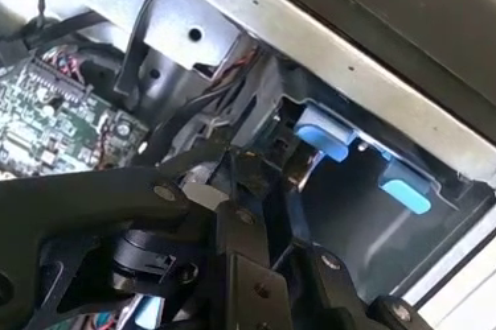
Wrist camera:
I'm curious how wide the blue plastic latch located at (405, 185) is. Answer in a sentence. The blue plastic latch located at (405, 185) measures 1.0 centimeters across.
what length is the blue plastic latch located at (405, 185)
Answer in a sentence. From one end to the other, the blue plastic latch located at (405, 185) is roughly 1.6 centimeters.
